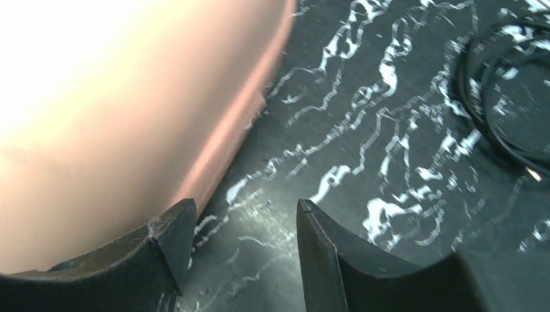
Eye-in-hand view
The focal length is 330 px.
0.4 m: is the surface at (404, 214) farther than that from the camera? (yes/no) No.
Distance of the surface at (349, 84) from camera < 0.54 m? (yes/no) Yes.
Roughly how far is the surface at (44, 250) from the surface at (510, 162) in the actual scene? Roughly 0.374 m.
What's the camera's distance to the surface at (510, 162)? Roughly 0.322 m.
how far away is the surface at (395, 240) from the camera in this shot Roughly 0.294 m.
